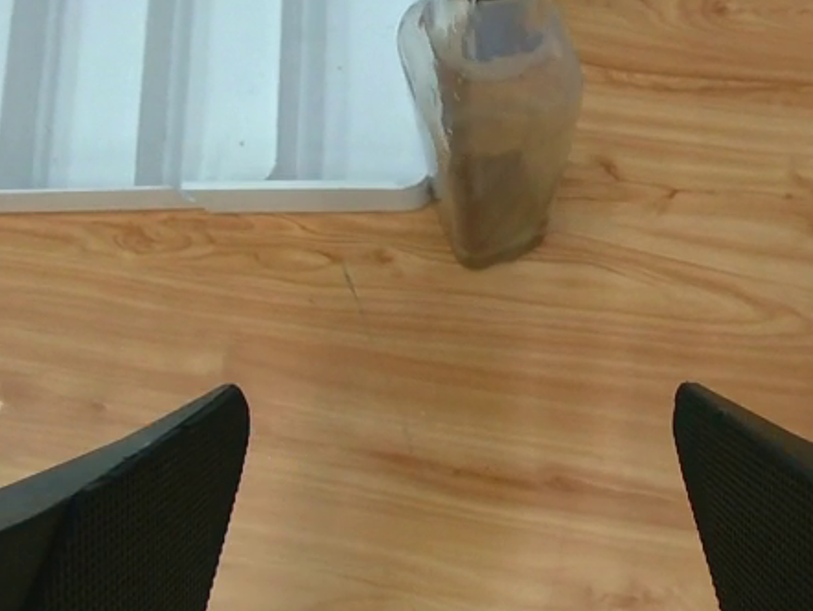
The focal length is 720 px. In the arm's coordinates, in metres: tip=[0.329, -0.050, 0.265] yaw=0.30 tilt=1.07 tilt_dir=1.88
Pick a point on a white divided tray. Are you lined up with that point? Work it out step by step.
White divided tray: pixel (116, 37)
Spot straight below the gripper: (476, 434)
Gap right in the image ≈ -0.219 m
Gap up in the image ≈ 0.239 m
Image right, in the arm's axes = (cos(yaw), sin(yaw)) = (cos(0.30), sin(0.30)) = (0.955, 0.296)
Image up, in the arm's axes = (-sin(yaw), cos(yaw)) = (-0.296, 0.955)
Move = gap right × image right + gap up × image up = -0.219 × (0.955, 0.296) + 0.239 × (-0.296, 0.955) = (-0.280, 0.163) m
Target = tip + move = (0.329, -0.050) + (-0.280, 0.163) = (0.049, 0.113) m
Distance to move = √((-0.280)² + 0.163²) = 0.324 m
Lined up (within 0.02 m)? 0.324 ≥ 0.02, so no
